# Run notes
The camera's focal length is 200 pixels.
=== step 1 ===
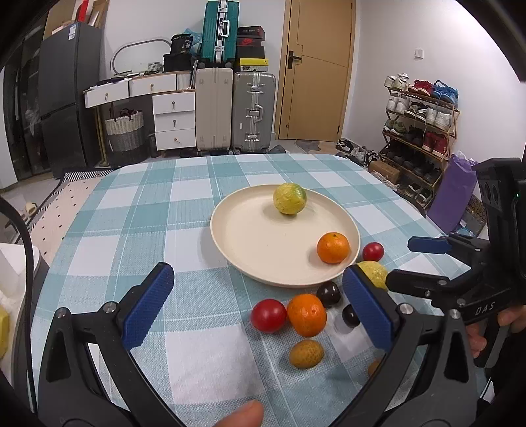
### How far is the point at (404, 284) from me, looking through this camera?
Depth: 11.6 centimetres.

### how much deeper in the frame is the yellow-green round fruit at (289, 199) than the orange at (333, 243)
Roughly 6.4 centimetres.

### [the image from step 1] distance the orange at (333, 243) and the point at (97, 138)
Best guess: 204.5 centimetres.

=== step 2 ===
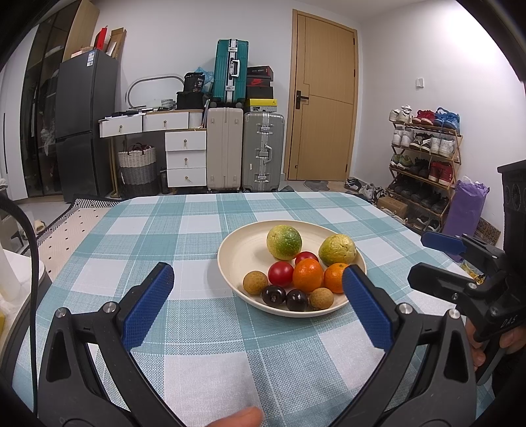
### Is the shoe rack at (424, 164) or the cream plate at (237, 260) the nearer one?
The cream plate is in front.

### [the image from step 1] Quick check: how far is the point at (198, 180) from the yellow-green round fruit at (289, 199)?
Best guess: 19.8 centimetres.

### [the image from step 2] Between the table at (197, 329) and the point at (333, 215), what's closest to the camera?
The table at (197, 329), it seems.

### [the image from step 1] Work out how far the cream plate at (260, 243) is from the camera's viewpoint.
Close to 25.5 centimetres.

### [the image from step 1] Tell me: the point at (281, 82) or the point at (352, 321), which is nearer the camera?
I'd say the point at (352, 321).

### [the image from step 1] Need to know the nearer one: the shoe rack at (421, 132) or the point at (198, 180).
The point at (198, 180) is nearer.

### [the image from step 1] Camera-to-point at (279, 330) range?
The camera is 16.3 centimetres from the point at (279, 330).

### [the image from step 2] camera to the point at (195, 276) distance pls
The depth is 24.0 centimetres.

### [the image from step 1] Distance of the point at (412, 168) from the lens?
It's about 125.9 centimetres away.

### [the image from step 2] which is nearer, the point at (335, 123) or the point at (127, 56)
The point at (127, 56), it seems.

